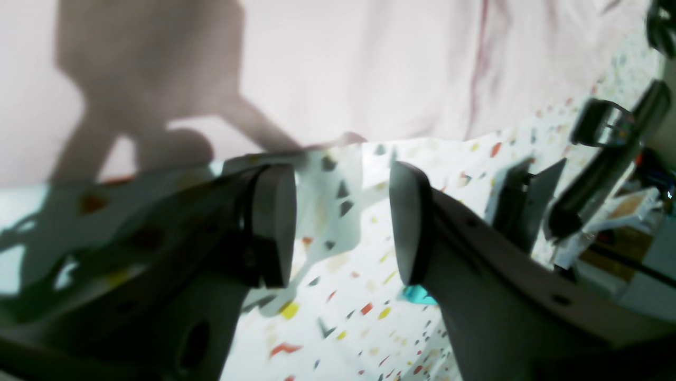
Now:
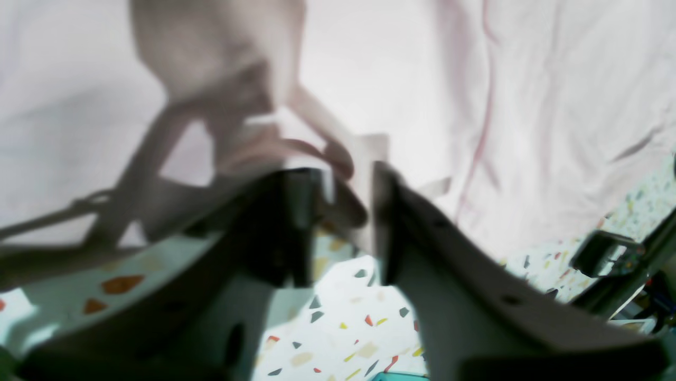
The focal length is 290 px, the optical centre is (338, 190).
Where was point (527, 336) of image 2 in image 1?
on the gripper
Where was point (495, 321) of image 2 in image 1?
on the gripper
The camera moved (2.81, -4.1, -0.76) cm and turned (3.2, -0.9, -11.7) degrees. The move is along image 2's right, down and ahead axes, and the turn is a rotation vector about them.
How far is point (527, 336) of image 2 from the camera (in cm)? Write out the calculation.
Same point in image 1: it moves with the camera, so can't triangulate
Estimated depth ~ 4.8 cm
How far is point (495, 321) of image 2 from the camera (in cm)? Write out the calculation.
Same point in image 1: it moves with the camera, so can't triangulate
Estimated depth ~ 5.2 cm
